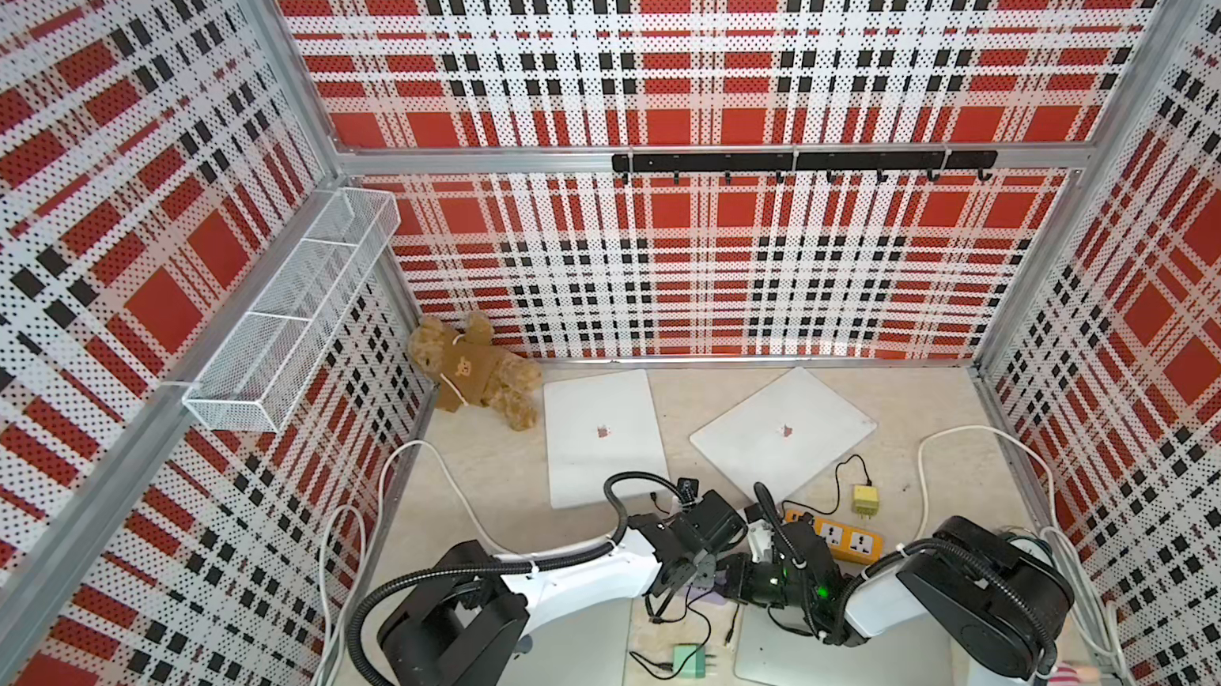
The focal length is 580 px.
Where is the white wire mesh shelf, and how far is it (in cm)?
(251, 380), 69.5 cm
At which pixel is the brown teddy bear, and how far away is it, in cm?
(466, 367), 111.5 cm
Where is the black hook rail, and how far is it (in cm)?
(778, 163), 90.0 cm
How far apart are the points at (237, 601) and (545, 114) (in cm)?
78.6
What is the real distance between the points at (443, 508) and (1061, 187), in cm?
119.2
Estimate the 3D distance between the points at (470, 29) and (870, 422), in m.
0.903
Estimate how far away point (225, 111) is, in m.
0.717
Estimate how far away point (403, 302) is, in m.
1.104
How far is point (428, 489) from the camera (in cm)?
104.3
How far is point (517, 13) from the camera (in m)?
0.772
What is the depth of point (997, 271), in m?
1.104
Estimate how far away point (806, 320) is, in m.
1.225
